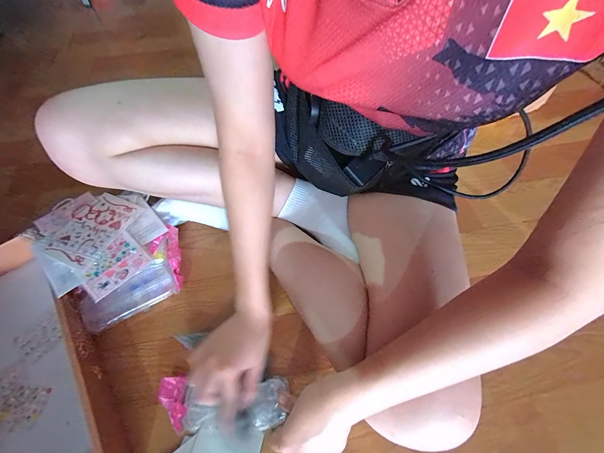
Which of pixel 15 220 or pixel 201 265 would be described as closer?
pixel 201 265

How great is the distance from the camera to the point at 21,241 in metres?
0.434

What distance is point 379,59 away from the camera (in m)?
0.196

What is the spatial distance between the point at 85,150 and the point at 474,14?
401 mm

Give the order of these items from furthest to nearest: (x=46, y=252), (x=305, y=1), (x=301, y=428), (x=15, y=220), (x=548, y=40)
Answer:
(x=15, y=220) > (x=46, y=252) > (x=301, y=428) > (x=305, y=1) > (x=548, y=40)

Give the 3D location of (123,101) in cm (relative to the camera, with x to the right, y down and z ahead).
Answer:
(-22.4, -15.7, 34.6)

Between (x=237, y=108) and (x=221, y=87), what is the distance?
0.022 metres

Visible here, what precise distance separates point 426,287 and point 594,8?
245 mm

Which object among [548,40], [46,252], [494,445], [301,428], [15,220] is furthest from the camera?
[15,220]

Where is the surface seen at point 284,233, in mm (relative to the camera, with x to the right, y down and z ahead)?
(-27, 10, 423)

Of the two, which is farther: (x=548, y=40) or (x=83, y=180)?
(x=83, y=180)

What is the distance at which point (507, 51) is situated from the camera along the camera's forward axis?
0.158 metres

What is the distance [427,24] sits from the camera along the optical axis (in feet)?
0.554

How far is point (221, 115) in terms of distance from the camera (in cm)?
28.1

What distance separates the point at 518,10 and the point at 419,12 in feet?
0.167

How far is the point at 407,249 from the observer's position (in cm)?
33.5

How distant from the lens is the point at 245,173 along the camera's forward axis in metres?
0.316

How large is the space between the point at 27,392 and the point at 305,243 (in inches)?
16.48

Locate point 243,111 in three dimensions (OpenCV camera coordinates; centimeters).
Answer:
(-5.7, -11.2, 26.7)

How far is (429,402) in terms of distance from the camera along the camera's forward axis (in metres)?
0.257

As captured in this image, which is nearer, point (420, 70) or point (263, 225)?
point (420, 70)

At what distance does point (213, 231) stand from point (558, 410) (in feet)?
1.825

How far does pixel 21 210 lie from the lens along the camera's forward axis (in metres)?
0.535
